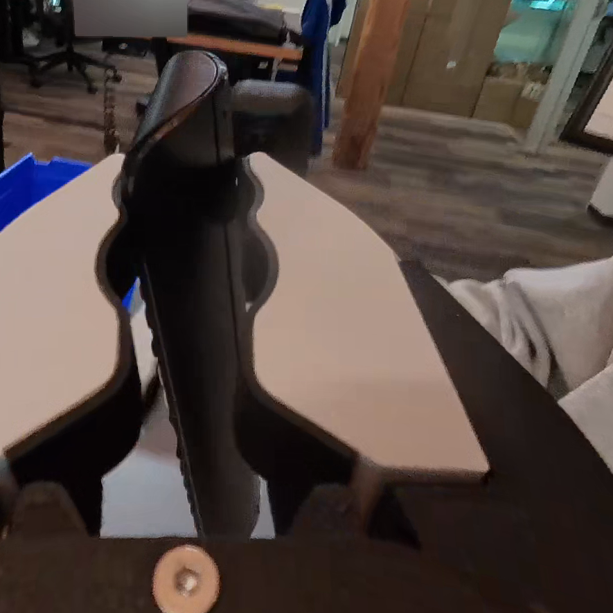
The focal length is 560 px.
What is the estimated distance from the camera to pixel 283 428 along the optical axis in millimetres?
74

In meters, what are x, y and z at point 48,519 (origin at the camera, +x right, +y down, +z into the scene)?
(-0.027, 0.022, 0.059)

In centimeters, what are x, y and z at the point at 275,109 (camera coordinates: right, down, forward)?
(-1.6, -9.4, 25.4)

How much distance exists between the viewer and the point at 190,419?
0.475ft

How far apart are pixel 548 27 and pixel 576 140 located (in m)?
4.566

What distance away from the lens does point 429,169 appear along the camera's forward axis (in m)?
3.427

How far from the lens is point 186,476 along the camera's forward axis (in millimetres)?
157

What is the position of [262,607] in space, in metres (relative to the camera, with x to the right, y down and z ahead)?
(-0.005, 0.025, 0.054)

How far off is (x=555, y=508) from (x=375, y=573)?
0.024 m

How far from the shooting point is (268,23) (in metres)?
1.662

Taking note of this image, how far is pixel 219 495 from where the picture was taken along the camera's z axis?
0.535 feet

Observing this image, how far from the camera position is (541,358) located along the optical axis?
48.5 centimetres

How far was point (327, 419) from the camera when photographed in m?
0.074

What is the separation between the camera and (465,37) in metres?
4.168
